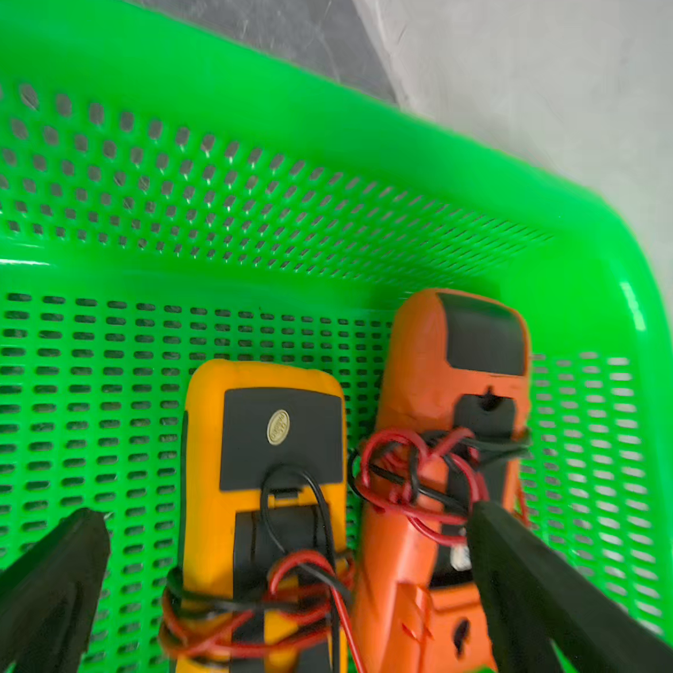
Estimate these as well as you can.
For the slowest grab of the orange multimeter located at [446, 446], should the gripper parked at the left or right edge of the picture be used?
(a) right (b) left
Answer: (b)
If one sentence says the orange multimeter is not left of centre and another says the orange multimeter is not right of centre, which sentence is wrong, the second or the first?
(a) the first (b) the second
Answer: (b)
